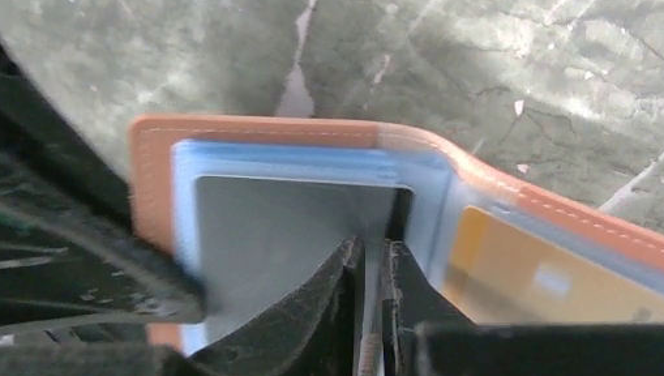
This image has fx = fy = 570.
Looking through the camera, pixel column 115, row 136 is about 29.4 cm away.
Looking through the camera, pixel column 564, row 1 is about 14.4 cm away.
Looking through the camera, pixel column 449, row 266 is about 14.3 cm away.
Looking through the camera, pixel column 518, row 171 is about 16.2 cm away.
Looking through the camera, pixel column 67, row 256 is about 15.0 cm away.
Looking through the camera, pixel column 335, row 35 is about 19.4 cm away.
